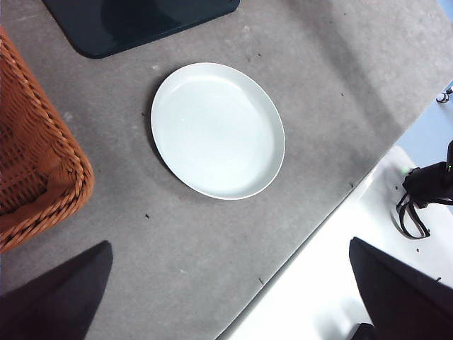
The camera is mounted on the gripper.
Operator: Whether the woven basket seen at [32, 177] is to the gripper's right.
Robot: no
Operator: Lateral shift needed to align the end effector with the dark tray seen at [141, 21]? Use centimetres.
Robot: left 11.6 cm
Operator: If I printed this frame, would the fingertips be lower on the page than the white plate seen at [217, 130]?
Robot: yes
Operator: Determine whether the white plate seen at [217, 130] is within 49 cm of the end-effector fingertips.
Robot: yes
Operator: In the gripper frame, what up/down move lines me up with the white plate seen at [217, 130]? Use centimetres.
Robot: down 2.8 cm
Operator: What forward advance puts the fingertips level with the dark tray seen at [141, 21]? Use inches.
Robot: 13.8 in
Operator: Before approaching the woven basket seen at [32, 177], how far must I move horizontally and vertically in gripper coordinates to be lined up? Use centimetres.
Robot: left 19.3 cm / down 4.4 cm
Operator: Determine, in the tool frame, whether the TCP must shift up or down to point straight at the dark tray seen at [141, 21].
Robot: up
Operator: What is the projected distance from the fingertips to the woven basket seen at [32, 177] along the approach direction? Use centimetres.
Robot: 18.4 cm
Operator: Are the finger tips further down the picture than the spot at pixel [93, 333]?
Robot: no
